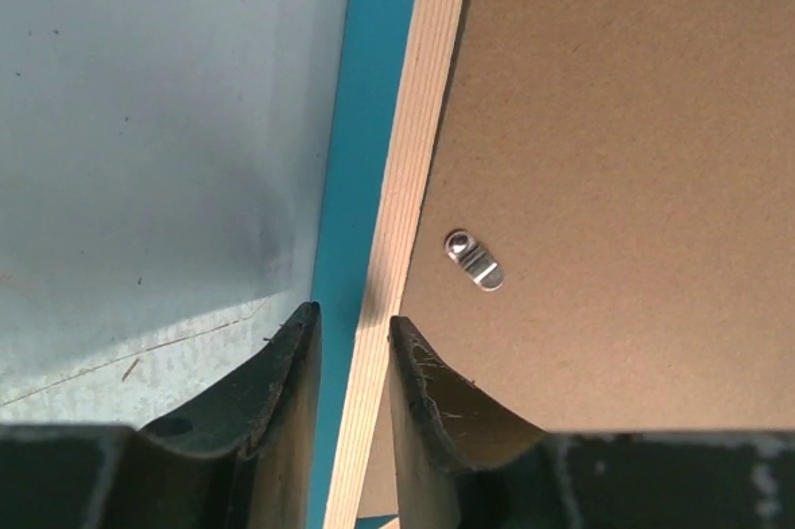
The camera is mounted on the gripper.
Operator check: the small metal clip left or right of TCP?
A) right
B) left
A
Looking down the gripper's axis, how far ahead of the tips is the brown backing board at [679, 159]? A rough figure will do.
5 centimeters
Along the gripper's forward direction, how far do the fingertips have left to the small metal clip?
A) 1 centimeter
B) 2 centimeters
B
Please say if the brown backing board at [679, 159] is on the left or right of the tool.
A) left
B) right
B
